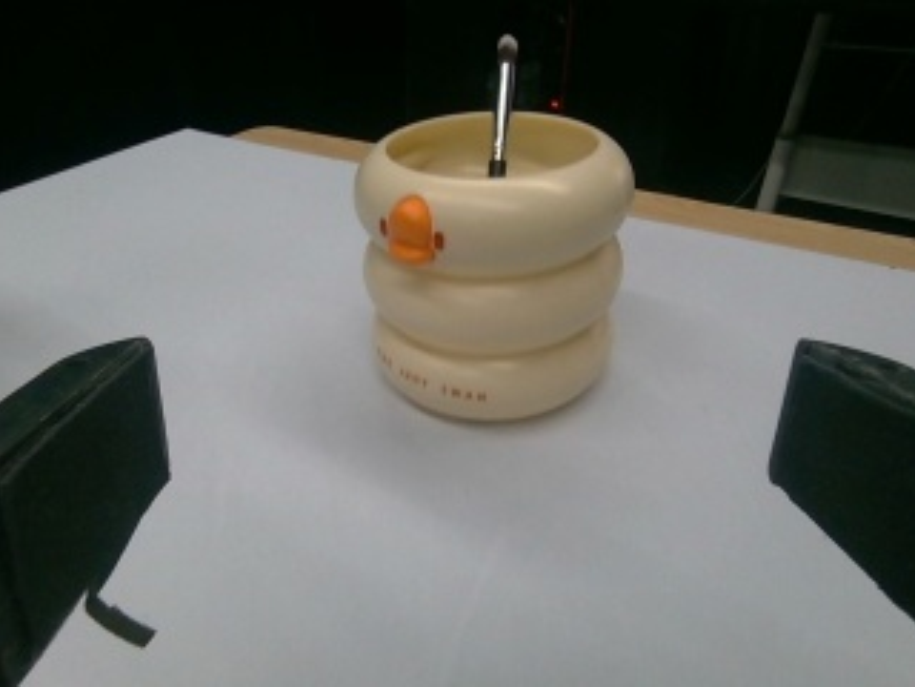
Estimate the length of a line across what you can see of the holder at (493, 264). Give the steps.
Actual span ≈ 9.6 cm
Edge pixels: (364, 266), (621, 266)
Span in the image = 621 - 364 = 257 px
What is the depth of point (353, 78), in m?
1.506
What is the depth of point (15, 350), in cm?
31.0
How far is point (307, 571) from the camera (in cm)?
19.7
